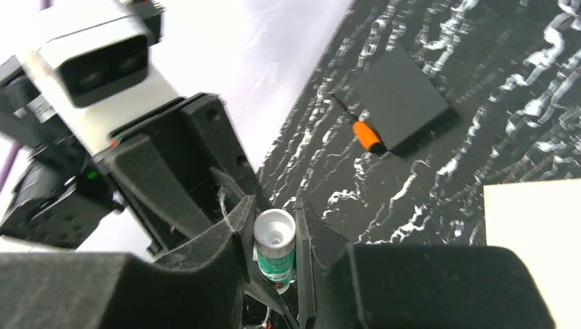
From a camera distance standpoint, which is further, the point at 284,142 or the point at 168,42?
the point at 284,142

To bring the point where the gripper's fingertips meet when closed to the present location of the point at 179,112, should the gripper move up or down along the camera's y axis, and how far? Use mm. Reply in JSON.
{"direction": "up", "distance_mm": 49}

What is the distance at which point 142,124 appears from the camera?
6.19 inches

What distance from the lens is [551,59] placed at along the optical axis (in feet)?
1.090

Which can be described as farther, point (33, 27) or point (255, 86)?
point (255, 86)

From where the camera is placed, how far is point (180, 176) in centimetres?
17.7

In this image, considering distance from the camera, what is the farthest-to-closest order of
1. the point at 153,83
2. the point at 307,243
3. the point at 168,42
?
the point at 168,42, the point at 153,83, the point at 307,243

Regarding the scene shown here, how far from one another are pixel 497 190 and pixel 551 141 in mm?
71

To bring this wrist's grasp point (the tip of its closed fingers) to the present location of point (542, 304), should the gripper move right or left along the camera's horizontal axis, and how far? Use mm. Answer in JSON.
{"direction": "right", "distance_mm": 34}

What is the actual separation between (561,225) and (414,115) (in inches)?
8.00

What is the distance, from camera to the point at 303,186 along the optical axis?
0.589 meters

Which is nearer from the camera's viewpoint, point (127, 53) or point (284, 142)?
point (127, 53)

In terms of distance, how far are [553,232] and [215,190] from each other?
32.9 cm

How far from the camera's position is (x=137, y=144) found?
0.146 m

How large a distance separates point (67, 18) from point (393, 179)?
412 mm

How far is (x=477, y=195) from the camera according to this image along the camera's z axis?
1.154ft

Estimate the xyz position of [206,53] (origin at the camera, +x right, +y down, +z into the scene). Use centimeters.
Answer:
(-16.9, -22.7, 59.0)

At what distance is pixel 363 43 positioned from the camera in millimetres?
567

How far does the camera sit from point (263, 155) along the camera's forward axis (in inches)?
28.66

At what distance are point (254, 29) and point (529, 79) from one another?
0.479 m

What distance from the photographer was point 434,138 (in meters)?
0.411

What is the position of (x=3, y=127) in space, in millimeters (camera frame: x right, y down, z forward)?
(-185, -25, 189)

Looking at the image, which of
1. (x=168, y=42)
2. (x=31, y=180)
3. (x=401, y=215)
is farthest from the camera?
(x=168, y=42)

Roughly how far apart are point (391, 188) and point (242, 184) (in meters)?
0.319

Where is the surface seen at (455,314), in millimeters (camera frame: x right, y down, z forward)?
(16, 15, 29)

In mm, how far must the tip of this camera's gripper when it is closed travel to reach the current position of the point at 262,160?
578

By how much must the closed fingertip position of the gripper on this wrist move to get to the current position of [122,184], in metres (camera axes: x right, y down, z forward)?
(-0.083, -0.008, 0.009)
